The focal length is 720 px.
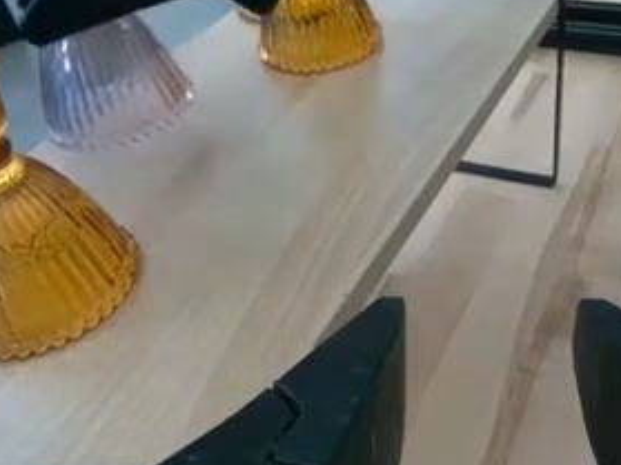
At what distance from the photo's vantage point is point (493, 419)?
0.372 m

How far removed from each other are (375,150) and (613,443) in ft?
0.798

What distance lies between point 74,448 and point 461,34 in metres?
0.281

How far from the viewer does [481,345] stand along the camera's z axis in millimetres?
409

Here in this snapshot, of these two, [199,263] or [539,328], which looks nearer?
[199,263]

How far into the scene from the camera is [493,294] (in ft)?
1.434

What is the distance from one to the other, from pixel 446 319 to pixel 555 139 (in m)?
0.177

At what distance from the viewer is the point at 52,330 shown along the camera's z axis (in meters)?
0.260

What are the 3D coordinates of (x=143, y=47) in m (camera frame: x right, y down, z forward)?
(-0.072, -0.082, 0.329)

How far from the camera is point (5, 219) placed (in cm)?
25.3

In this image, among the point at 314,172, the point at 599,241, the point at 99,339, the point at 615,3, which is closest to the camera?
the point at 99,339

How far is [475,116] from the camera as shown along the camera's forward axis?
327 millimetres

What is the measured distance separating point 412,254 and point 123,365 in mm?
263

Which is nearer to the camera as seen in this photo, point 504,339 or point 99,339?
point 99,339

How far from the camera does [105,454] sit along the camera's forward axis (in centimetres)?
22.5

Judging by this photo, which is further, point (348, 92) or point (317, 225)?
point (348, 92)

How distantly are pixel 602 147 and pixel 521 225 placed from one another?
4.39 inches

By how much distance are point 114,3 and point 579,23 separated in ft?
1.611

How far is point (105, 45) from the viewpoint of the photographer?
0.321 meters

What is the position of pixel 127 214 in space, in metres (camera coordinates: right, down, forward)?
(-0.074, -0.008, 0.317)

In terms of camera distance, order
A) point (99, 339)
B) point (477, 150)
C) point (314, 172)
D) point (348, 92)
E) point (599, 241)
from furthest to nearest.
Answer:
point (477, 150), point (599, 241), point (348, 92), point (314, 172), point (99, 339)

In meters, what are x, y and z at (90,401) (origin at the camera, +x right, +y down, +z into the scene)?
(-0.068, 0.053, 0.242)

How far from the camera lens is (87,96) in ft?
1.076
